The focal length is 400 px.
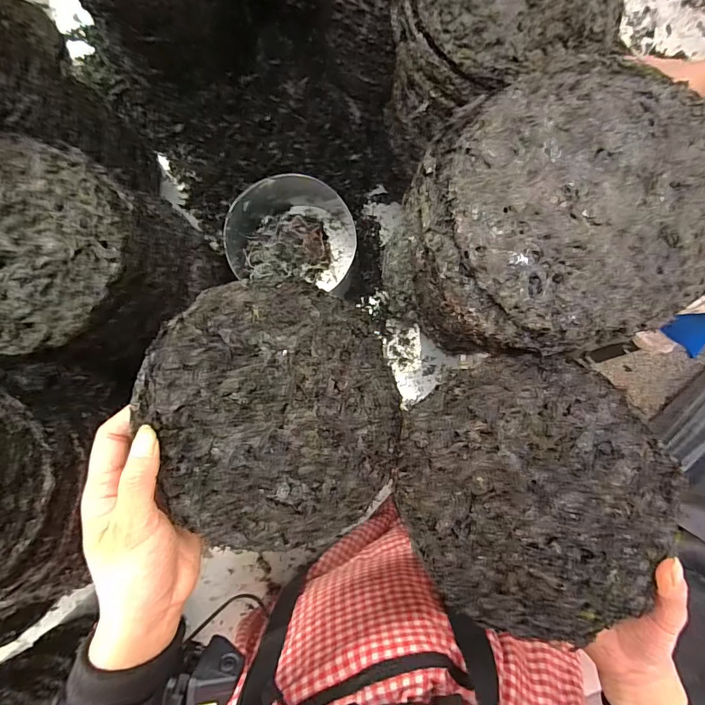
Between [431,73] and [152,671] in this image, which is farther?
[431,73]

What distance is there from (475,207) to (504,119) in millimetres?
69

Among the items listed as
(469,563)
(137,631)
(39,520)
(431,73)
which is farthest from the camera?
(431,73)

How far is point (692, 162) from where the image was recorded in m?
0.263

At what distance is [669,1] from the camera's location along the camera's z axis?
690mm

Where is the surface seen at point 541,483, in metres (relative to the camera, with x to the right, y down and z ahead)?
(0.143, 0.098, 0.287)

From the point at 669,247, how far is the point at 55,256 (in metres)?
0.493

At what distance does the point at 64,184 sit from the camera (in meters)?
0.389

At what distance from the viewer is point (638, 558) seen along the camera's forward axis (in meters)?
0.250

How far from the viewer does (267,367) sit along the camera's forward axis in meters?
0.314

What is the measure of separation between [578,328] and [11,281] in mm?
457

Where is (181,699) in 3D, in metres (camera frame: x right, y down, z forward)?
(-0.111, 0.231, 0.281)

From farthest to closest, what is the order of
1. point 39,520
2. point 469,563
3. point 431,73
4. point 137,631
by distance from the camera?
point 431,73 → point 39,520 → point 469,563 → point 137,631

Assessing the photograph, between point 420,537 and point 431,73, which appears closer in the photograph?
point 420,537

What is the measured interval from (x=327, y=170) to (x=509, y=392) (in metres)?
0.498

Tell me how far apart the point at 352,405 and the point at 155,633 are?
19.5cm

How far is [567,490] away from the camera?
278 millimetres

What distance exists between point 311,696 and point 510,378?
302 mm

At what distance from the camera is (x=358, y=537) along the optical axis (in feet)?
1.891

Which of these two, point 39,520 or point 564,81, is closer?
point 564,81

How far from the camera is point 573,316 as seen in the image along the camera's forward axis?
26.7cm

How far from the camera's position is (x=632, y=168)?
0.269 metres

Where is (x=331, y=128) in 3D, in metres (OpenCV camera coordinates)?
(-0.027, -0.360, 0.663)
